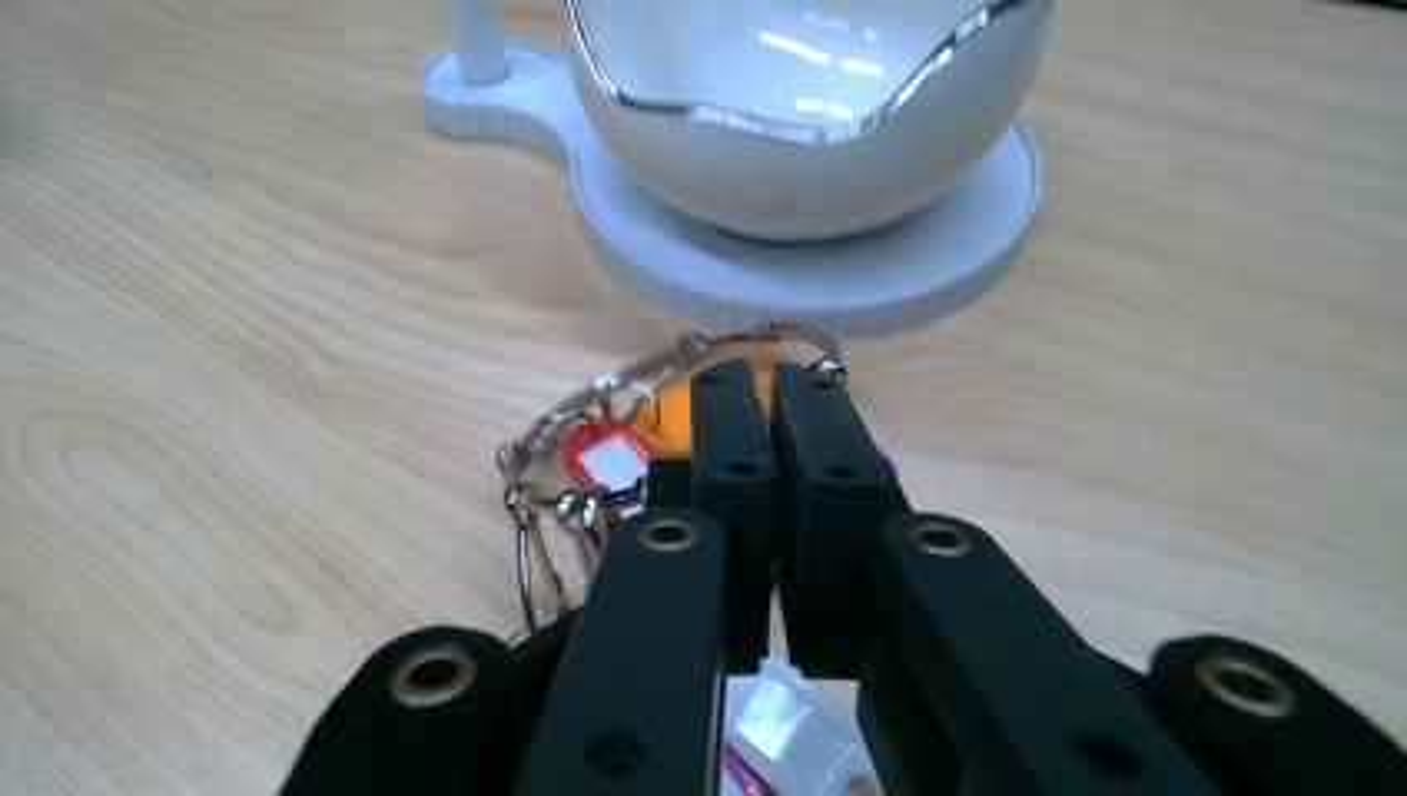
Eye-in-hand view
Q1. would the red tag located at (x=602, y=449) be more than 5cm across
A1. no

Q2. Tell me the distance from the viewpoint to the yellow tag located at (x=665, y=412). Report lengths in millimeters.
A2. It's 207mm away.

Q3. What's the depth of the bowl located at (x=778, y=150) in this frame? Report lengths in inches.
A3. About 6.9in from the camera.

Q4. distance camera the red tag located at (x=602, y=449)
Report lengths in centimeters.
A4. 19.6cm, roughly.

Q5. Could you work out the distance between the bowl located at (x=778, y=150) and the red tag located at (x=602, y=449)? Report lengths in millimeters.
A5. It comes to 89mm.

